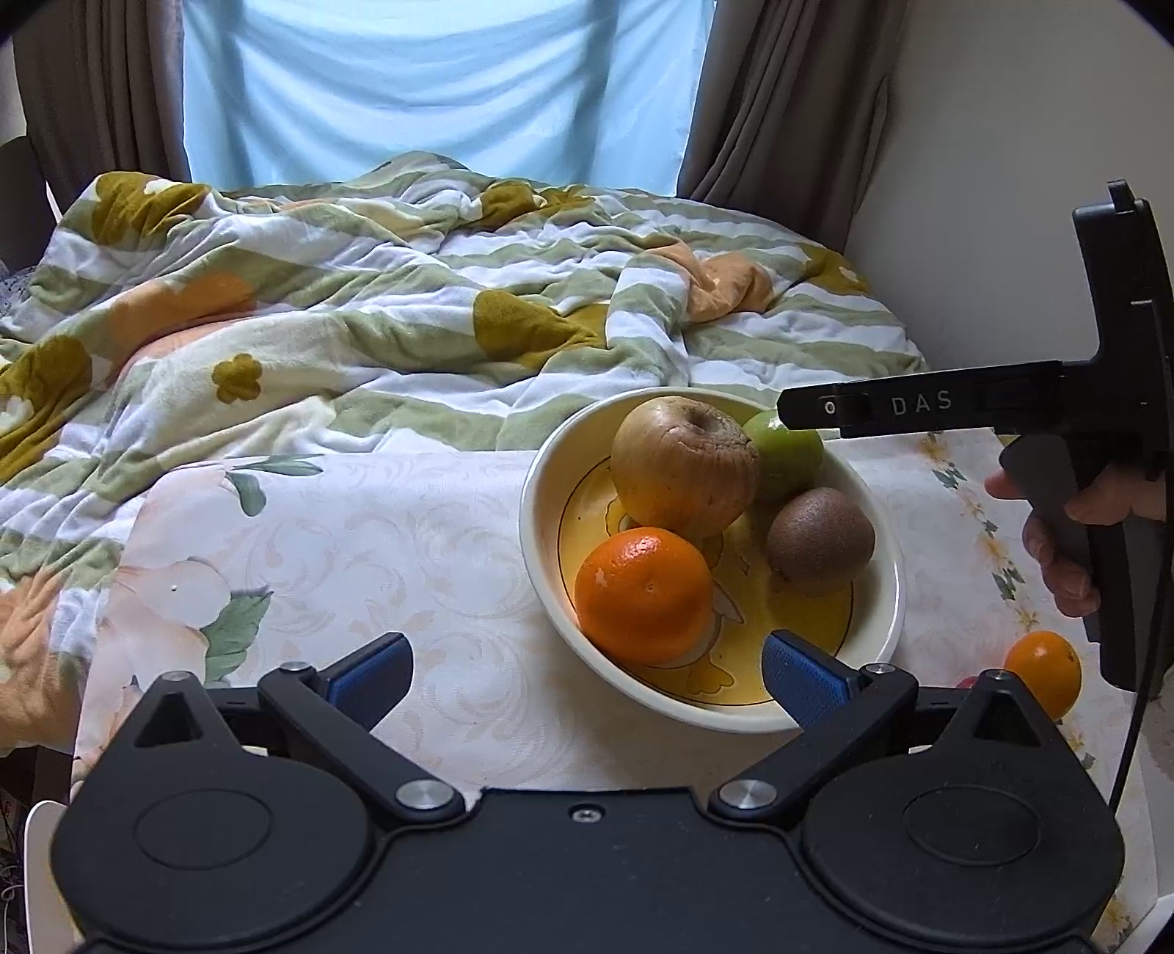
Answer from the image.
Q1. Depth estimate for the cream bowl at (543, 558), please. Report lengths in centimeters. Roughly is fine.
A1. Its depth is about 23 cm.

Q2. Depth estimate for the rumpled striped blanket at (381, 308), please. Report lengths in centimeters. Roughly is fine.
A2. Its depth is about 62 cm.

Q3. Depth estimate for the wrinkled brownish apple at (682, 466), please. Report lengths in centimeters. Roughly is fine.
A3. Its depth is about 23 cm.

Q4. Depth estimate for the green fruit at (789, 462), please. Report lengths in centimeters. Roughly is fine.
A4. Its depth is about 27 cm.

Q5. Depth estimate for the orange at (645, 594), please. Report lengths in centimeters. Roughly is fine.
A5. Its depth is about 21 cm.

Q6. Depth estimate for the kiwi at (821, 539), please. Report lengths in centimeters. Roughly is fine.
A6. Its depth is about 24 cm.

